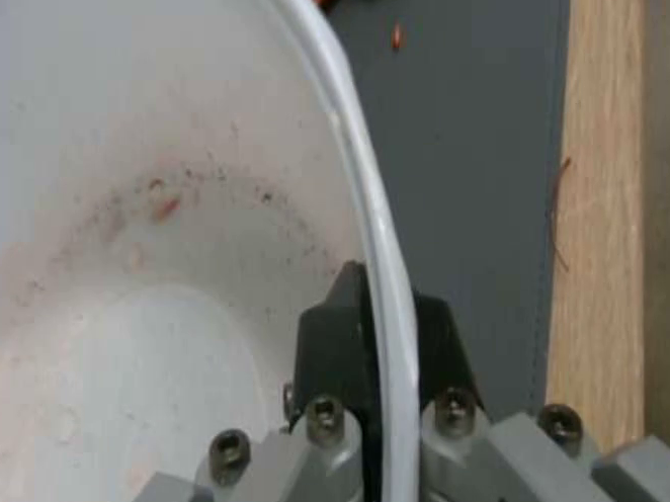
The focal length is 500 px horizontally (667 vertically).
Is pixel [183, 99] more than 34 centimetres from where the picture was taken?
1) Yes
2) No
2)
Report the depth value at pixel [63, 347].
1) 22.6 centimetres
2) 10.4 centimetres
1)
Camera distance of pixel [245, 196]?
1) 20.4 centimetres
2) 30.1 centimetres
1)
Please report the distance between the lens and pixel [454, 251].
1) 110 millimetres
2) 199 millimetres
2)
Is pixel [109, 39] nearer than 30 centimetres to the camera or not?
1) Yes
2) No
1)
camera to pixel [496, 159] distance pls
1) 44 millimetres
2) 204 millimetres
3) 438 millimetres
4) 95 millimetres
2)
